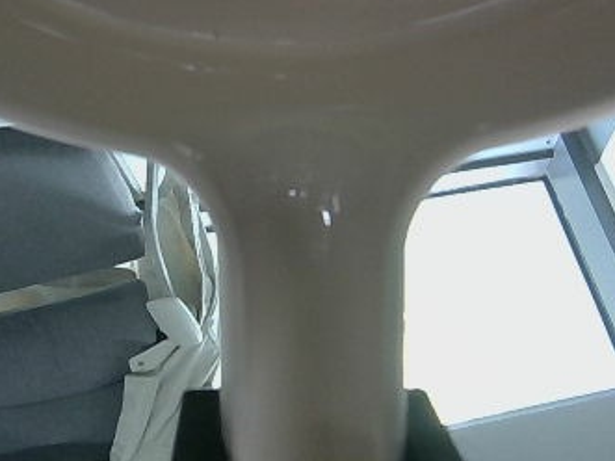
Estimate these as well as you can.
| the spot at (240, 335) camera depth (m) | 0.139 |
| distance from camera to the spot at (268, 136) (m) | 0.148 |
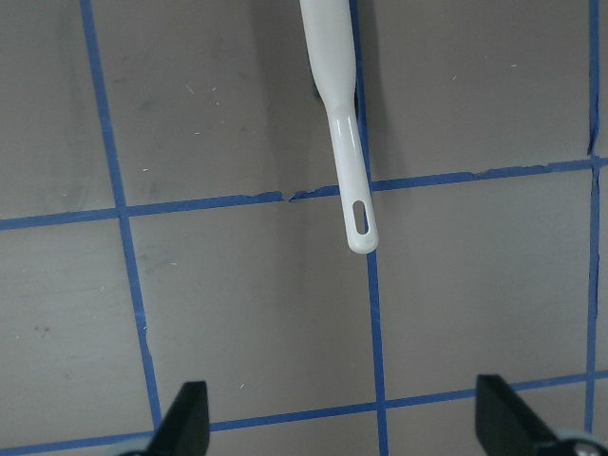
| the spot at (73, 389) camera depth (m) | 0.449 |
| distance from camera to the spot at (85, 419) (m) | 0.456 |
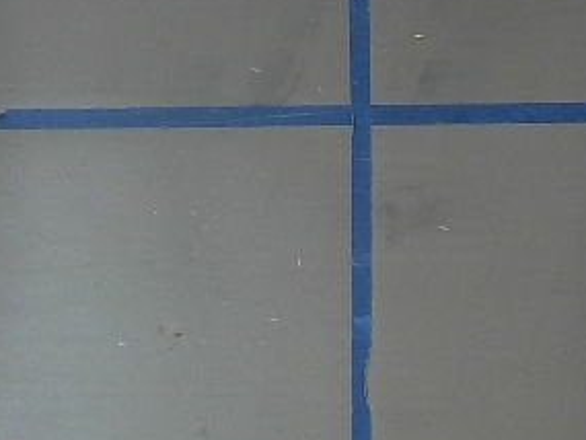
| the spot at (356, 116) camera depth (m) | 0.469 |
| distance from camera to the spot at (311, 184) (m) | 0.473 |
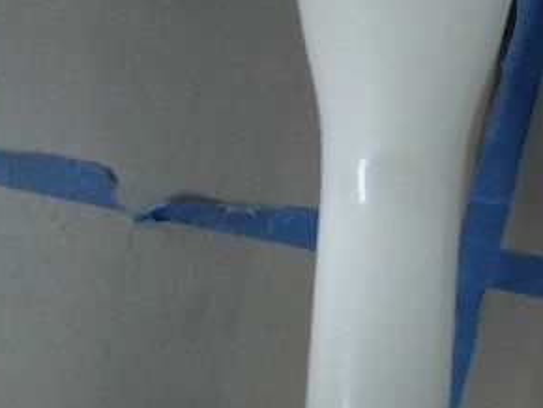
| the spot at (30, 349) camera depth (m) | 0.218 |
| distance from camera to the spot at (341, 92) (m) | 0.129 |
